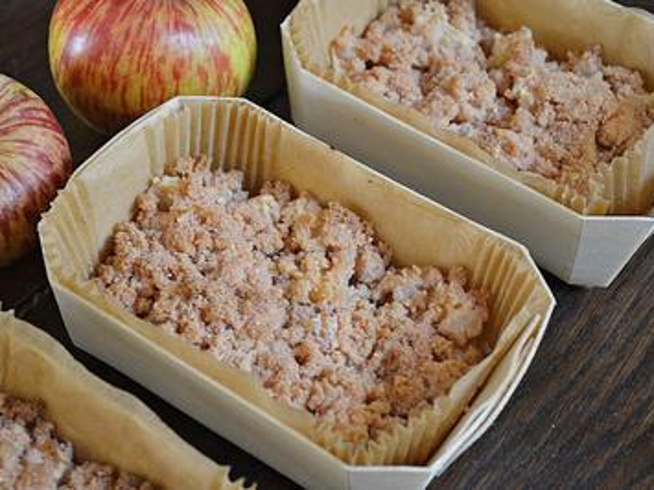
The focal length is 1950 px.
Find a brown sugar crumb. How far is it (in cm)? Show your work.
Position in the image: (295, 299)
Edge pixels: (118, 225), (465, 369)
Span in the image = √((465 − 118)² + (369 − 225)²) = 376 px
Actual span ≈ 11.9 cm
Distance from the camera = focal length × actual span ÷ span in the image = 1950 × 11.9 ÷ 376 = 61.7 cm
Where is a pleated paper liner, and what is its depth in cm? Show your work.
Position in the image: (327, 183)
Edge pixels: (69, 183), (533, 352)
Span in the image = √((533 − 69)² + (352 − 183)²) = 494 px
Actual span ≈ 15.8 cm
Distance from the camera = focal length × actual span ÷ span in the image = 1950 × 15.8 ÷ 494 = 62.4 cm
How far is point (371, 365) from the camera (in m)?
0.605
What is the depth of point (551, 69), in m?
0.691
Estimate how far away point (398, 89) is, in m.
0.678
